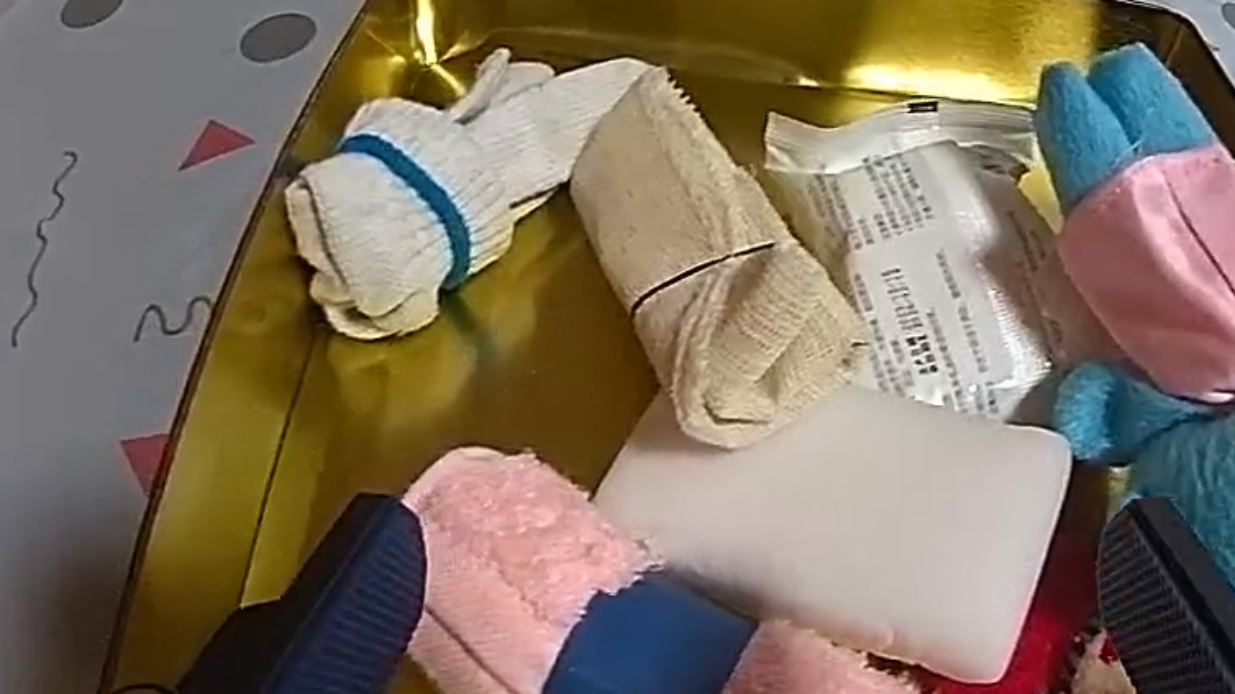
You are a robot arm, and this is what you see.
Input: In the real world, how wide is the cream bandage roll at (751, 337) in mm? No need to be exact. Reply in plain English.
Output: A grasp on the cream bandage roll at (751, 337) requires a jaw opening of about 42 millimeters.
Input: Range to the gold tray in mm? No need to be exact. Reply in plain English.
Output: From the lens, the gold tray is about 239 millimeters away.
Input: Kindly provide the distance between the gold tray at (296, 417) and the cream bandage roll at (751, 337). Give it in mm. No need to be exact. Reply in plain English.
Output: From the gold tray at (296, 417) to the cream bandage roll at (751, 337) it is 124 millimeters.
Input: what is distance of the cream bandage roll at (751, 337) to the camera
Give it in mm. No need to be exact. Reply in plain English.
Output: The cream bandage roll at (751, 337) is at a depth of 213 millimeters.
